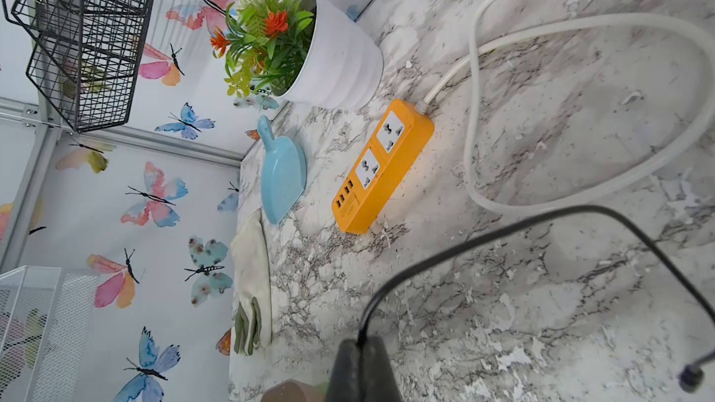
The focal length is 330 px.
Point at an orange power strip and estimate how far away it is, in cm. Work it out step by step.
Position in the image: (401, 136)
Opposite edges: (342, 231), (416, 111)
Span in pixels = sqrt((416 - 342)^2 + (231 - 111)^2) = 141 px
Actual span ≈ 15.5 cm
Distance from the camera = focal length * actual span / span in pixels = 330 * 15.5 / 141 = 36.3 cm
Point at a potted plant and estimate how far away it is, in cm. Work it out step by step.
Position in the image: (297, 53)
Opposite edges: (243, 97), (329, 2)
Span in pixels = sqrt((329 - 243)^2 + (97 - 2)^2) = 128 px
Actual span ≈ 15.6 cm
Distance from the camera = focal length * actual span / span in pixels = 330 * 15.6 / 128 = 40.2 cm
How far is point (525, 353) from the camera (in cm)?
24.2
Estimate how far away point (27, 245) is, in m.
0.618
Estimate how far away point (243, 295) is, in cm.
60.7
